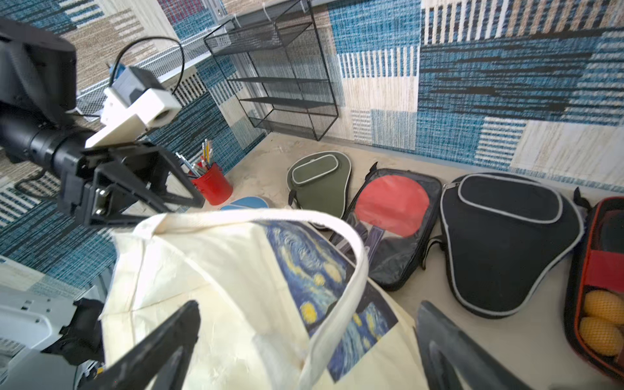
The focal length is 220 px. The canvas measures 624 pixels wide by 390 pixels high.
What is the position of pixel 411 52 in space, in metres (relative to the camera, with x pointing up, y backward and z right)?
(0.290, -0.485, 0.229)

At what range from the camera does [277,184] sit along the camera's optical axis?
28.38 inches

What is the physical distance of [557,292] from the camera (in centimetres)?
33.4

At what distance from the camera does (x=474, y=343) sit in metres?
0.072

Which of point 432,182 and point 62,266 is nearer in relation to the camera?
point 432,182

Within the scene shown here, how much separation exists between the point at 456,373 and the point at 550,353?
38.4 cm

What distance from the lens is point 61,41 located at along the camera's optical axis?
0.745 feet

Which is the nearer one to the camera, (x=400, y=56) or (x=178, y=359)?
(x=178, y=359)

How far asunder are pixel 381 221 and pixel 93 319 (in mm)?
619

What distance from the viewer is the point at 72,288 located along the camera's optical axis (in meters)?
0.654

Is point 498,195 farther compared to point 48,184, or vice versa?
point 48,184

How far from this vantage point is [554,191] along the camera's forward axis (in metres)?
0.387

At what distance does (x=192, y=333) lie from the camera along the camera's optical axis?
8.8 centimetres

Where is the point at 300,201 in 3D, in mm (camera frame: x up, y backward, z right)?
(-23, -611, -21)

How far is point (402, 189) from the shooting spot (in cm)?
51.9

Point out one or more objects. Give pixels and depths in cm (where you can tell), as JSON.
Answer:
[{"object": "olive fabric case", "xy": [319, 186], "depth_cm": 62.6}, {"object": "padded black case", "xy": [506, 242], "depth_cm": 37.2}, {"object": "clear plastic case", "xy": [392, 215]}, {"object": "rectangular black-red case", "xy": [597, 286]}, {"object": "red pencil cup", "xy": [212, 184], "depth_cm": 69.9}]

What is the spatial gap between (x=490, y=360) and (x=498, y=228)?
433 mm

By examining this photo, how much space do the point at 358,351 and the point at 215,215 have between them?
0.548 feet
